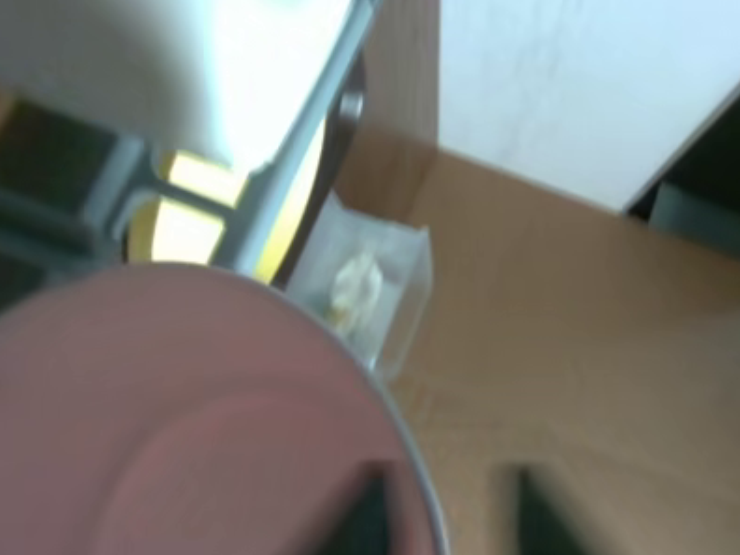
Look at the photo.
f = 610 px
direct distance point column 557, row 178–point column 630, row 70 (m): 0.38
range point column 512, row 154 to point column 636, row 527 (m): 0.68
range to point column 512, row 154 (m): 1.05
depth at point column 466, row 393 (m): 1.05
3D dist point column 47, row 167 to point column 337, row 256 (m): 0.48
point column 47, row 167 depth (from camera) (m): 0.18
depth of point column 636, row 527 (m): 0.98
